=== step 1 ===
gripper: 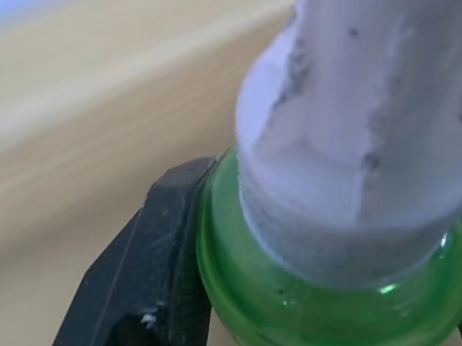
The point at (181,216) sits 3 inches from the camera.
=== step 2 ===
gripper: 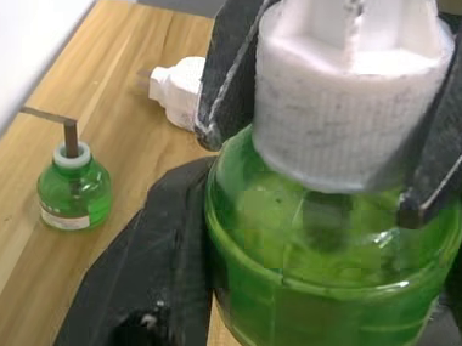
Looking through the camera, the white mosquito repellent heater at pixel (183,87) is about 16 inches away.
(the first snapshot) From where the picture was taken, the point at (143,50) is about 7 inches away.
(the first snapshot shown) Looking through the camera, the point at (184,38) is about 7 inches away.
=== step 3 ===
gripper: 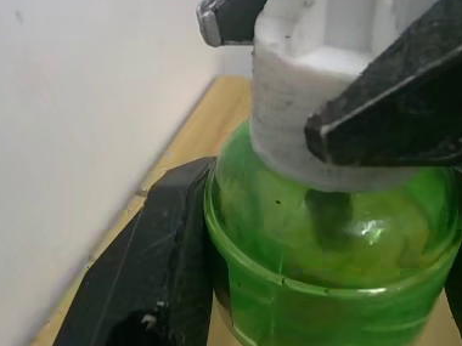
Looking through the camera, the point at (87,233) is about 15 inches away.
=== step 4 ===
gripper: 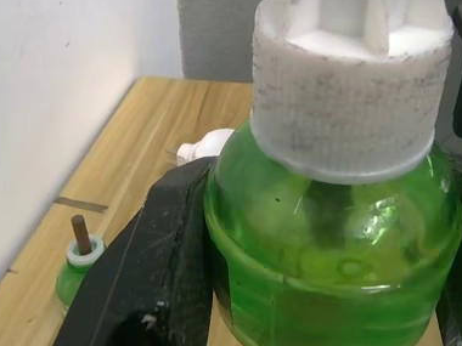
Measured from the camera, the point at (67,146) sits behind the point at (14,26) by 4 inches.
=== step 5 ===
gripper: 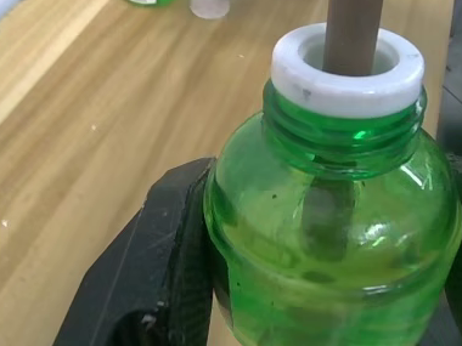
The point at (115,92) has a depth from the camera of 12 inches.
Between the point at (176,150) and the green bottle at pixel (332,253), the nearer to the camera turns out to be the green bottle at pixel (332,253).
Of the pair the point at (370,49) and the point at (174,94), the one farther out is the point at (174,94).
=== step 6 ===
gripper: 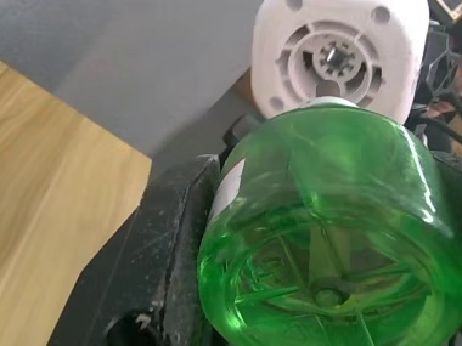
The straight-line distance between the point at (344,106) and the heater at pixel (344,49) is 2 inches.
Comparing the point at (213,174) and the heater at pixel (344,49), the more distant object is the heater at pixel (344,49).
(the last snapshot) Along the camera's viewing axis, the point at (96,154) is 23 inches out.
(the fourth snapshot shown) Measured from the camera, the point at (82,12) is 17 inches away.
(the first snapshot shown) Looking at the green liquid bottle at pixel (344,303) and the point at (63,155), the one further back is the point at (63,155).
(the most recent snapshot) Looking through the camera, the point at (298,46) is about 5 inches away.
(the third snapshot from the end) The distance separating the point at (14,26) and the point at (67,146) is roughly 5 inches.
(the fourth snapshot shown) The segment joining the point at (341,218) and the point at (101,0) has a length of 18 inches.
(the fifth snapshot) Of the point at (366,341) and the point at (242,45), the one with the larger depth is the point at (242,45).
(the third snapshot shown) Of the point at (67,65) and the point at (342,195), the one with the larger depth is the point at (67,65).
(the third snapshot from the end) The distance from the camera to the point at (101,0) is 18 inches.
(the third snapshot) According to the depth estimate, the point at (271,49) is 2 inches from the camera.
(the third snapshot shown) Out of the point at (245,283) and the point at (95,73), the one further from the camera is the point at (95,73).
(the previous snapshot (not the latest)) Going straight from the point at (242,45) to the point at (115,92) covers 4 inches.
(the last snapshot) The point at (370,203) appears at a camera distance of 3 inches.
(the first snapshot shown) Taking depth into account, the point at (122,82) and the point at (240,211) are 5 inches apart.
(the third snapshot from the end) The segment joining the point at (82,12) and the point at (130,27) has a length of 5 inches.
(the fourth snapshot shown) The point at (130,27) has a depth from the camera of 21 inches.
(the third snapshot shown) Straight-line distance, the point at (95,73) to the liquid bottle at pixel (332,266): 12 inches.
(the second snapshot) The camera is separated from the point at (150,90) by 17 inches.
